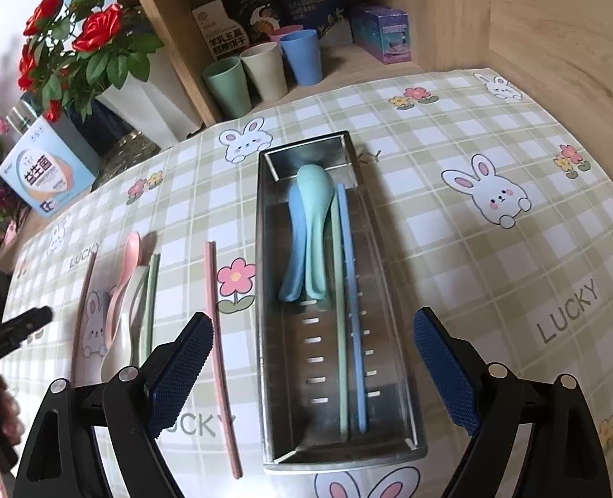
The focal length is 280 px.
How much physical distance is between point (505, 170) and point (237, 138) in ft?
1.186

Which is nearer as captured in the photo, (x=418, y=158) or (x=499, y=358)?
(x=499, y=358)

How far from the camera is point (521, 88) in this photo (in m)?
0.320

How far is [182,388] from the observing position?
0.264ft

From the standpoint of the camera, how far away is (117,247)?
0.330m

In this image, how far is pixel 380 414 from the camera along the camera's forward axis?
167mm

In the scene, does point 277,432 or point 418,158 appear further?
point 418,158

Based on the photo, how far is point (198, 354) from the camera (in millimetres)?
96

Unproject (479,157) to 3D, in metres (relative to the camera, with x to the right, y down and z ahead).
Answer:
(0.199, -0.105, 0.265)

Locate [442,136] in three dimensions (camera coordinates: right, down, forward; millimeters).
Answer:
(166, -137, 294)

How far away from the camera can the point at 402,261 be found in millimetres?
226

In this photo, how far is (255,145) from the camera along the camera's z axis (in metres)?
0.362

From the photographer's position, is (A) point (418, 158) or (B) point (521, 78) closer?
(A) point (418, 158)

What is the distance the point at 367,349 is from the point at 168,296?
7.99 inches

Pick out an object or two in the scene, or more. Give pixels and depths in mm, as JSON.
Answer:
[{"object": "blue spoon", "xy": [295, 250], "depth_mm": 246}, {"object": "wooden shelf", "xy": [360, 55], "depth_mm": 519}, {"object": "shiny metal tray", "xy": [269, 304], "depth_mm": 201}, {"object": "green spoon", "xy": [316, 222], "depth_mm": 251}, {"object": "green chopstick", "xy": [339, 304], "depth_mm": 216}]

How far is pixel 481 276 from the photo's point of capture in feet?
0.657

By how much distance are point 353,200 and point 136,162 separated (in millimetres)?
491

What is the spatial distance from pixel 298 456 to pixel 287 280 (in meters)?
0.139
